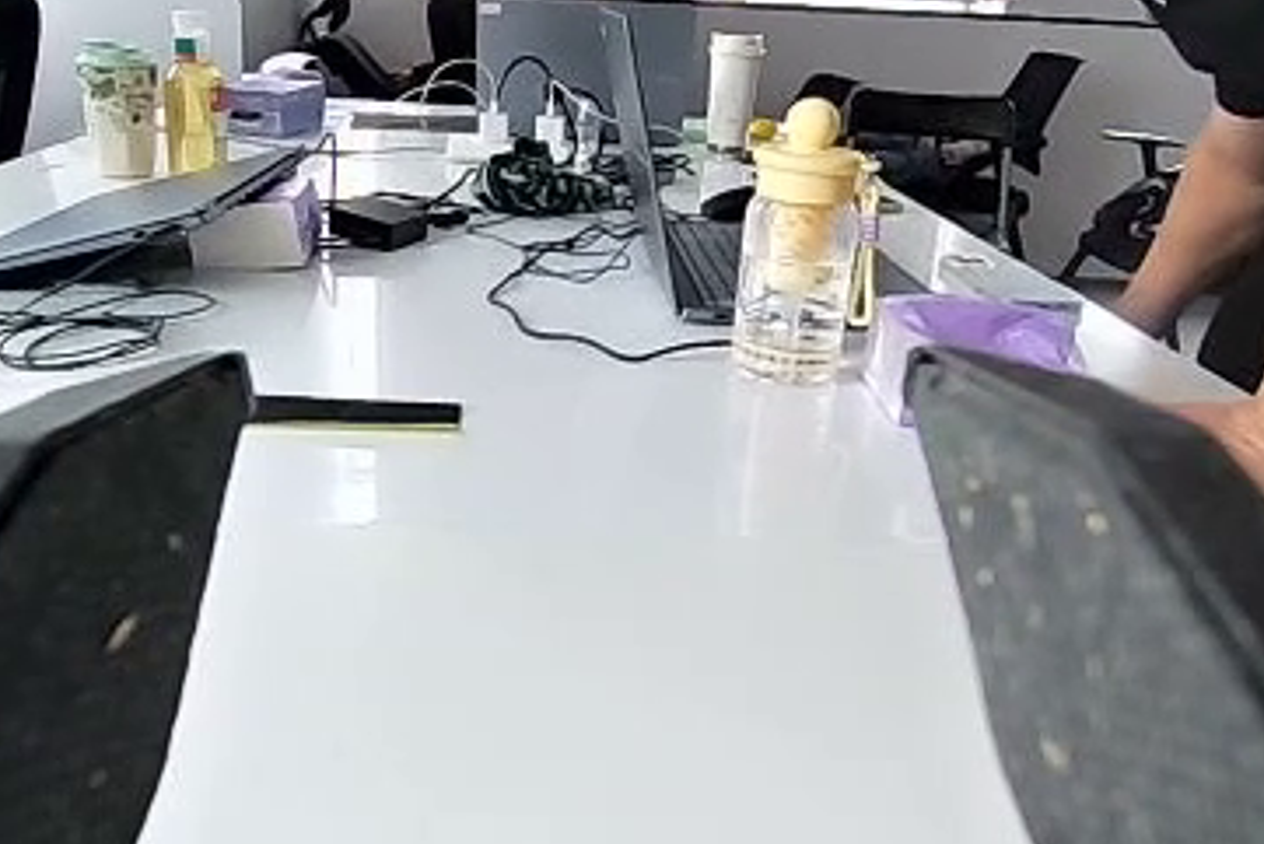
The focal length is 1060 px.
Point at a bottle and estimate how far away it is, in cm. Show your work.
Pixel: (800, 229)
Edge pixels: (786, 379), (817, 100)
Size in the image = √((817 − 786)² + (379 − 100)²) = 281 px
True size ≈ 18.5 cm
Depth = focal length × true size / size in the image = 1060 × 18.5 / 281 = 69.8 cm
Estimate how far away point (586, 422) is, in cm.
63.0
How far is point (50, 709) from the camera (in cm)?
6.9
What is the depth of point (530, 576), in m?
0.47
